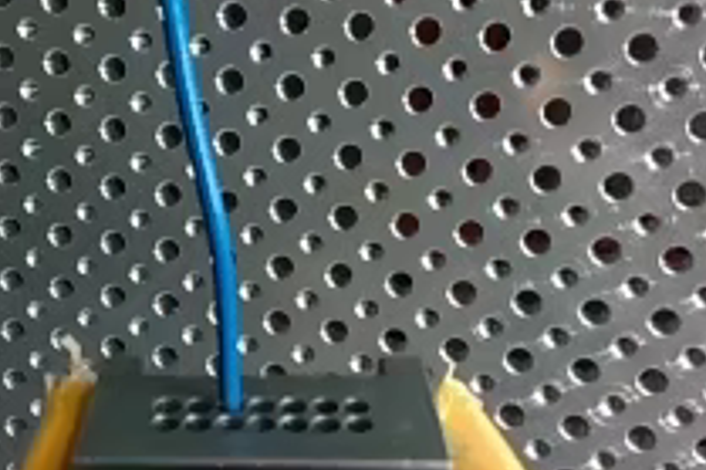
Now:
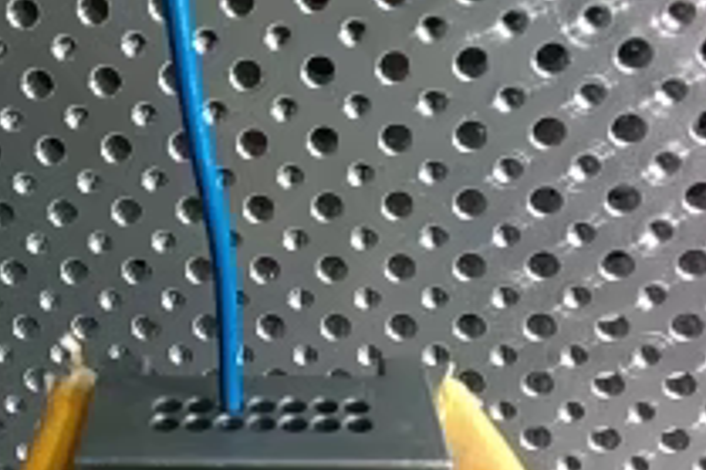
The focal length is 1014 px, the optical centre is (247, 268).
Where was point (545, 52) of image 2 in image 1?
[570, 417]
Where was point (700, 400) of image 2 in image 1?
out of view
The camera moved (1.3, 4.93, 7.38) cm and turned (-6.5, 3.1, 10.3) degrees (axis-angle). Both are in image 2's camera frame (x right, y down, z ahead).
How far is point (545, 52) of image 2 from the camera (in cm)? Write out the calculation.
Same point in image 1: (570, 417)
Lens distortion: small
Corrected for the turn = (570, 417) rotated by (6.5, -3.1, -10.3) degrees = (519, 246)
Disparity in y = 246 - 52 = 194 px
Pixels from centre = 246 - 268 = -22 px
Depth = (focal length * move down - pixels from centre * move ahead) / disparity = (1014 * 4.93 - (-22) * 7.38) / 194 = (4999.02 - (-162.36)) / 194 = 5161.38 / 194 = 26.6 cm
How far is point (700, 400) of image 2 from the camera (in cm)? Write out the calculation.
Same point in image 1: out of view, so can't triangulate
Depth ≈ 30.4 cm
